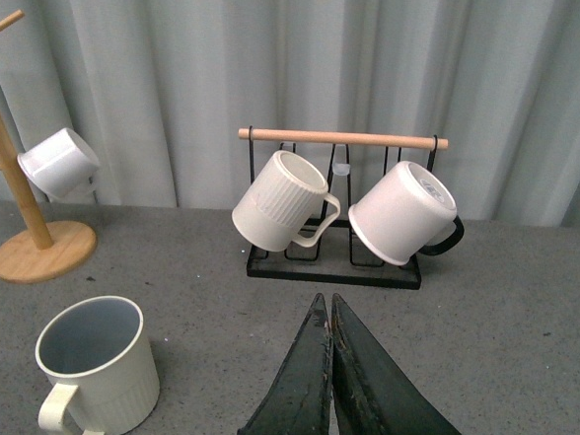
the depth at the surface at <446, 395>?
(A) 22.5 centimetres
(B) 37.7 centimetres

B

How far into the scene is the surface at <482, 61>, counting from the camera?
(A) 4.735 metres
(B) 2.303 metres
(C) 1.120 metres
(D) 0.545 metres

D

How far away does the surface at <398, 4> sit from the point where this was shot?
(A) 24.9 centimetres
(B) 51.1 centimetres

B

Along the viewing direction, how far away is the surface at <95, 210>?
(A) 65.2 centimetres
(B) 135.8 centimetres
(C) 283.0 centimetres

A

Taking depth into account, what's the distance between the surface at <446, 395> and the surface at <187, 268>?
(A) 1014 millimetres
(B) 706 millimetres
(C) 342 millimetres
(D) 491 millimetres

C

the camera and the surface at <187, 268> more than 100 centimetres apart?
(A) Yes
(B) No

B

